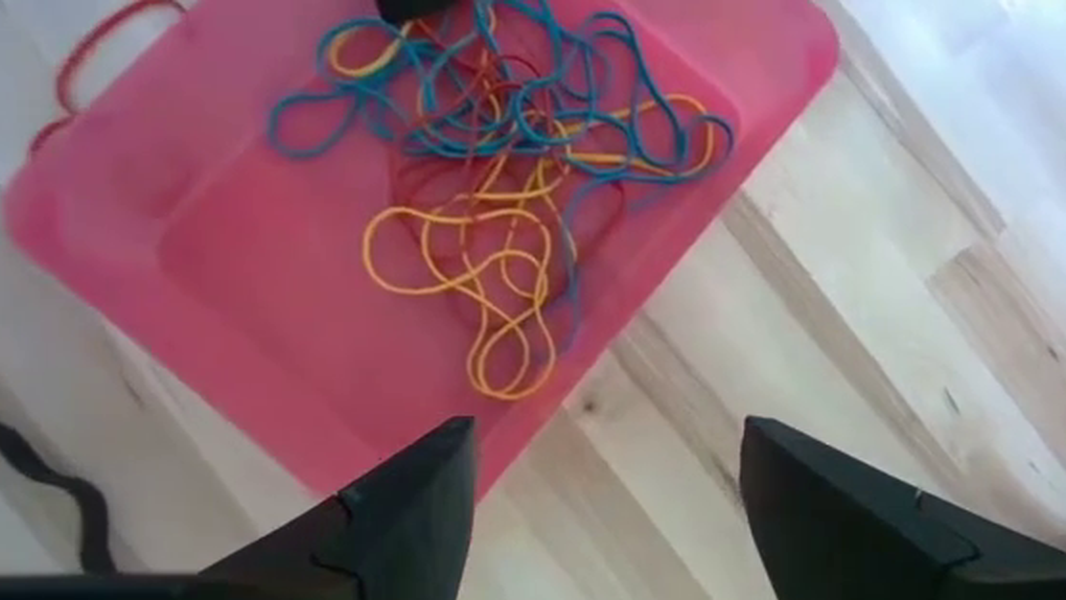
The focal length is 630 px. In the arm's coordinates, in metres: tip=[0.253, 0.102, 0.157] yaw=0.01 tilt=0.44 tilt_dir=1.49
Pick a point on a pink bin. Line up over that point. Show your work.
Pink bin: pixel (196, 230)
Spot straight below the gripper: (569, 416)
Offset right in the picture ≈ -0.163 m
Offset up in the picture ≈ 0.080 m
Picture right, in the arm's axes = (cos(yaw), sin(yaw)) = (cos(0.01), sin(0.01)) = (1.000, 0.010)
Picture up, in the arm's axes = (-sin(yaw), cos(yaw)) = (-0.010, 1.000)
Move = offset right * picture right + offset up * picture up = -0.163 * (1.000, 0.010) + 0.080 * (-0.010, 1.000) = (-0.164, 0.078) m
Goal = tip + move = (0.253, 0.102) + (-0.164, 0.078) = (0.089, 0.180) m
Distance to move = sqrt((-0.164)^2 + 0.078^2) = 0.182 m
Lined up before moving (within 0.02 m)? 0.182 >= 0.02, so no
